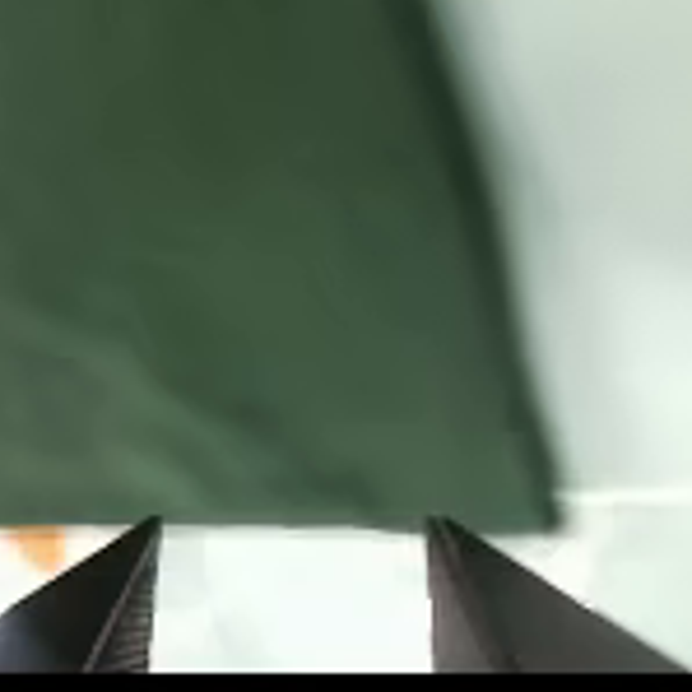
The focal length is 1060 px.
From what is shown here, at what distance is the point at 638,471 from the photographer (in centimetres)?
22.5

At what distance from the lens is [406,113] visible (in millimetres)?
222

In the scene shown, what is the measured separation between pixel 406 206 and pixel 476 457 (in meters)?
0.06

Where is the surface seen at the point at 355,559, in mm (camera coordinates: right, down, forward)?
(2, 57, 286)

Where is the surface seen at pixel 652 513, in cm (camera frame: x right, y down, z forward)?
(6.4, 3.5, 22.7)

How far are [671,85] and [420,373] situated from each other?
0.09 m

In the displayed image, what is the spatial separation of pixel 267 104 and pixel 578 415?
0.320ft

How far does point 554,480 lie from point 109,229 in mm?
137

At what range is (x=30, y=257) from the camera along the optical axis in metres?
0.32

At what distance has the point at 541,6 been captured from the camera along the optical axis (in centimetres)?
19.7

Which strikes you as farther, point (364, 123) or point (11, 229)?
point (11, 229)

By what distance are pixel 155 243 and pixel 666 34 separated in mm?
144

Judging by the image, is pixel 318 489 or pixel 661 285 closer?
pixel 661 285

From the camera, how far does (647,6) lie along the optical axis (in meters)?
0.19

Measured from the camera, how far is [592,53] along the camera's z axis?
0.20 metres

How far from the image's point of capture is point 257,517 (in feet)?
0.99

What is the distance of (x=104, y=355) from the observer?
31.4 cm

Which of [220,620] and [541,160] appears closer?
[541,160]

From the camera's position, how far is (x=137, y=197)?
27.8 cm

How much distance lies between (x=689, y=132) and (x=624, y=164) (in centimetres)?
1.3

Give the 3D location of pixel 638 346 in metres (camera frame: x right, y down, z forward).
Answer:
(0.057, 0.000, 0.213)
